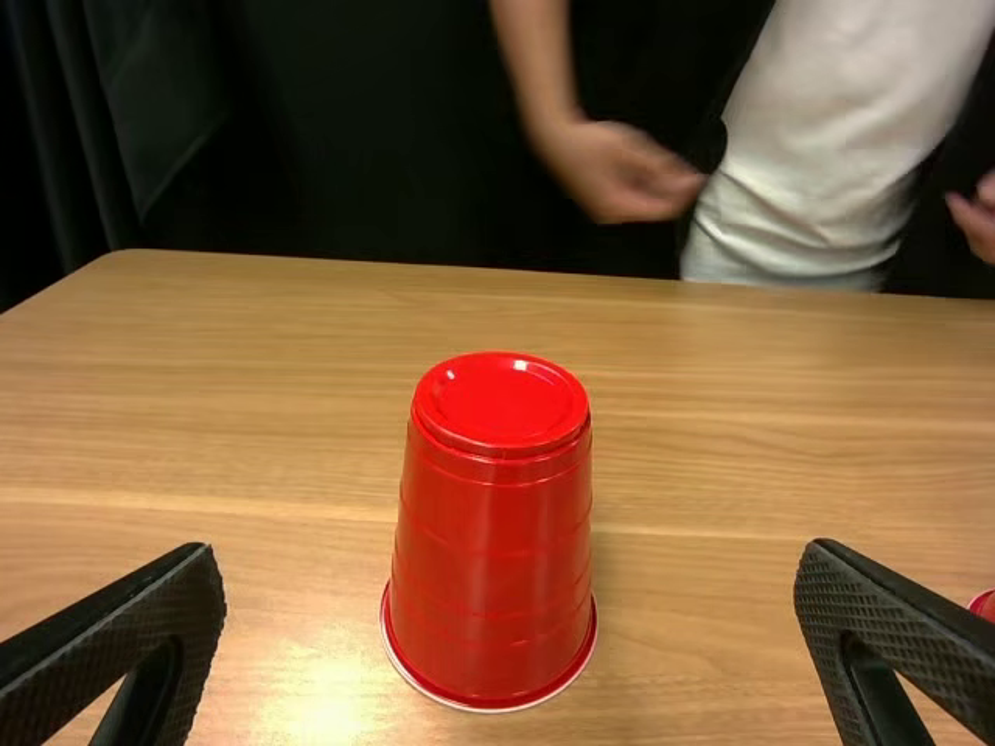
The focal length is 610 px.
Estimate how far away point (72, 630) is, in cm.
6.2
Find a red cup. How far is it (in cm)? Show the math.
Position in the image: (488, 617)
Edges: (488, 353), (488, 711)
Apparent size = 711 - 353 = 358 px
True size ≈ 13.6 cm
Distance from the camera = focal length × true size / apparent size = 610 × 13.6 / 358 = 23.2 cm
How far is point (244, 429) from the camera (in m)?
0.369
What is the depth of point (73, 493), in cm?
31.5
